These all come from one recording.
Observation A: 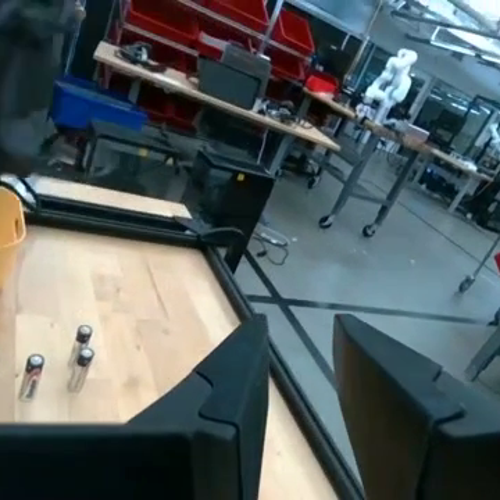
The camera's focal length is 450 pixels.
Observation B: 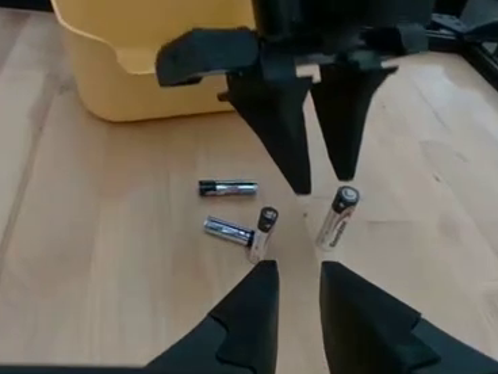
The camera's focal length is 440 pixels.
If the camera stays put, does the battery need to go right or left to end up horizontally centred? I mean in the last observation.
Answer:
Left
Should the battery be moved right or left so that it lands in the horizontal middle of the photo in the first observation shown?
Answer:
Right
